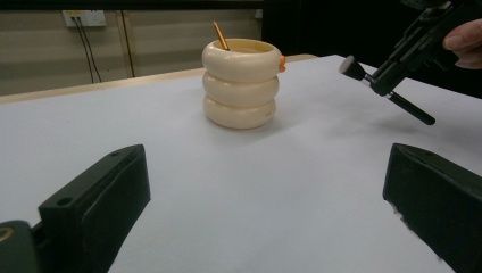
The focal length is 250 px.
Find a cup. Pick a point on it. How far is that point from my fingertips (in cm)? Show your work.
Where the fingertips would meet: pixel (262, 152), depth ≈ 11.4 cm
Cup: pixel (243, 68), depth ≈ 27.9 cm
Forward = object depth − fingertip depth = 27.9 − 11.4 = 16.5 cm
Right of the fingertips ≈ -0.7 cm
Down from the fingertips ≈ -8.4 cm
Distance = √(forward² + right² + down²) = √(16.5² + (-0.7)² + (-8.4)²) = 18.5 cm
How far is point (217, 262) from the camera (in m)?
0.176
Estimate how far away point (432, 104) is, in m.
0.444
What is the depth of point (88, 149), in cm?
27.4
